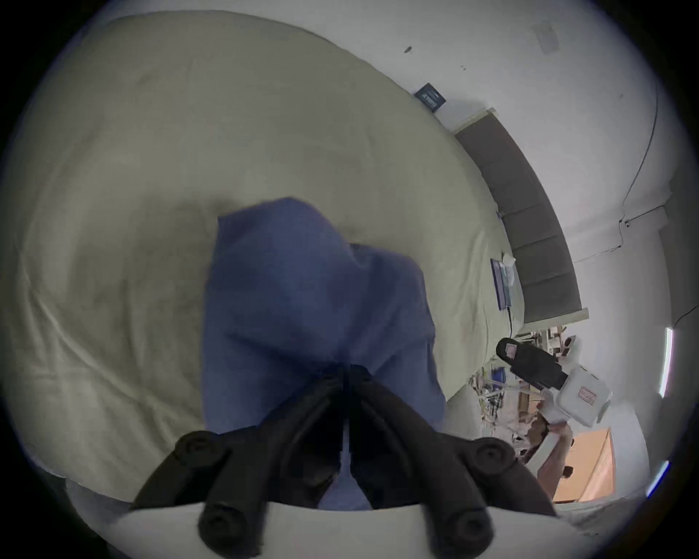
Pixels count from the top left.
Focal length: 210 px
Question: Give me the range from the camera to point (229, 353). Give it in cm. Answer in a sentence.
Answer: That's 10 cm.

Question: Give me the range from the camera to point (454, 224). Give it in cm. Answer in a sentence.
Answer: That's 39 cm.

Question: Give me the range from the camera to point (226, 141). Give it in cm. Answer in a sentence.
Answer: That's 13 cm.

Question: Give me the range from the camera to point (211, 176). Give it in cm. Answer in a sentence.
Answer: That's 12 cm.

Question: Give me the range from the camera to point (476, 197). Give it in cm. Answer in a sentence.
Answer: That's 61 cm.

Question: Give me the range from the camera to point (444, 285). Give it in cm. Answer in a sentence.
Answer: That's 29 cm.

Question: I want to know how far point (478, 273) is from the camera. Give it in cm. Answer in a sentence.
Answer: Its depth is about 42 cm.

